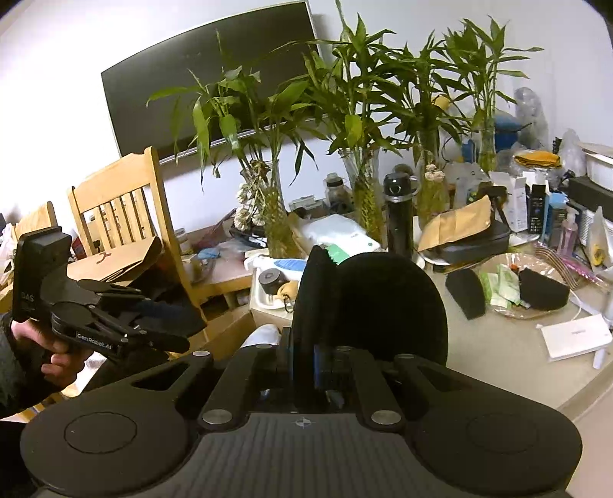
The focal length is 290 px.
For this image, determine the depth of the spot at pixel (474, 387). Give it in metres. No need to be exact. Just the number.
0.06
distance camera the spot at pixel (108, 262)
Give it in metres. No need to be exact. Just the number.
0.70
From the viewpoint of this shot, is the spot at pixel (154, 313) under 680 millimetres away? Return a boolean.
true
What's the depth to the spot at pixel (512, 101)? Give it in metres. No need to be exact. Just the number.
0.69
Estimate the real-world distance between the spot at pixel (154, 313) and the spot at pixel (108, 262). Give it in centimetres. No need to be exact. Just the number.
57
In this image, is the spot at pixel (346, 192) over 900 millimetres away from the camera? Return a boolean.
true
